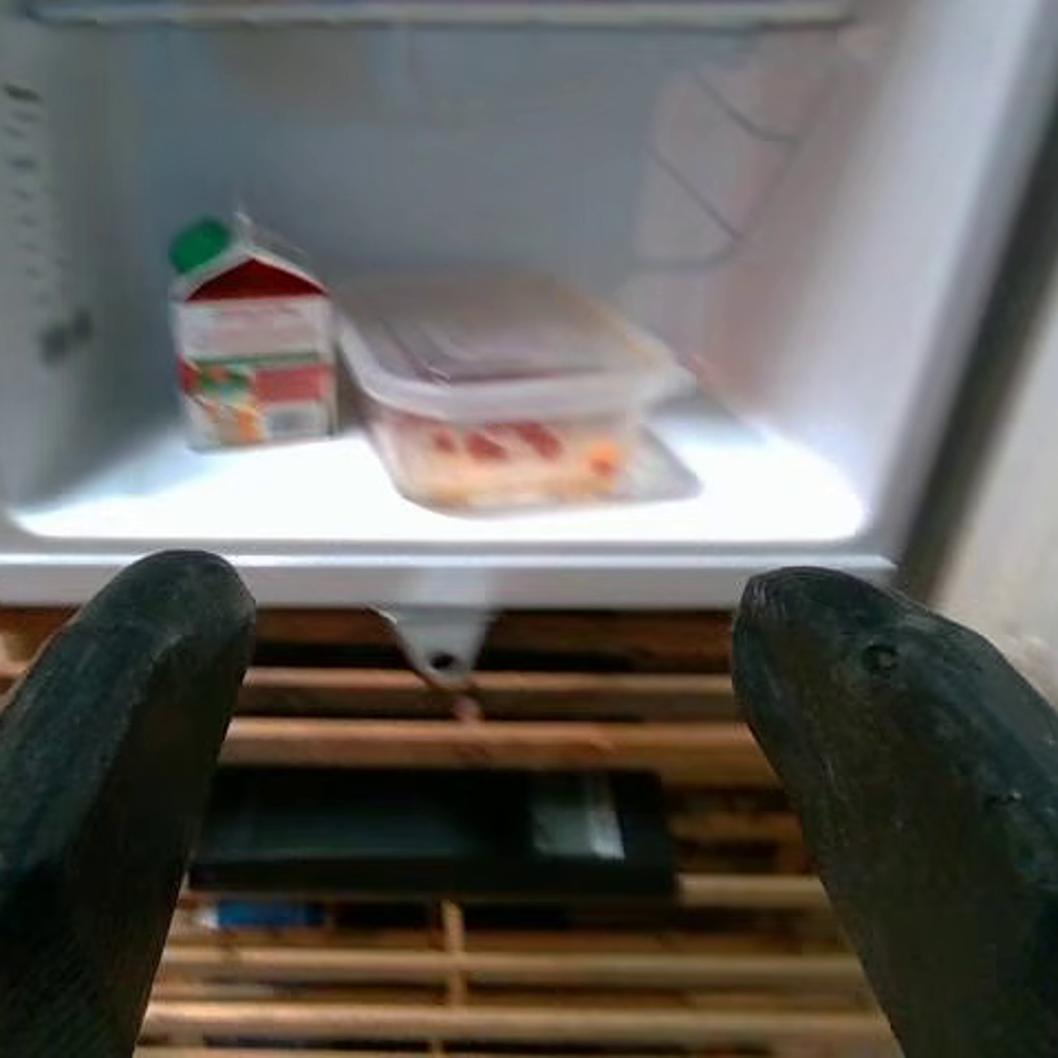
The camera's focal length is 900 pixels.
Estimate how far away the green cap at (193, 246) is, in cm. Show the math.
Actual size ≈ 3.0 cm
Opposite edges: (169, 258), (228, 229)
Size in pixels = √((228 − 169)² + (258 − 229)²) = 66 px
Depth = focal length × actual size / size in pixels = 900 × 3.0 / 66 = 40.9 cm
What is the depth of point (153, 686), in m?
0.07
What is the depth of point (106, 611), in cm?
7.6
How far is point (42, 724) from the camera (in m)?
0.06
